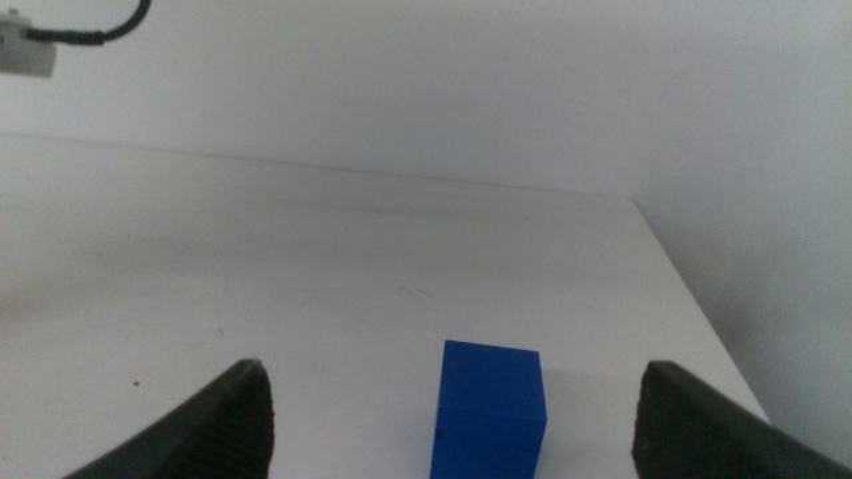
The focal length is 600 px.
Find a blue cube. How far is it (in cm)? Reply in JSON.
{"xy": [493, 411], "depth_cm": 26.2}
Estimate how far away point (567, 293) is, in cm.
45.8
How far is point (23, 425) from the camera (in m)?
0.300
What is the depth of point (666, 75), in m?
0.592
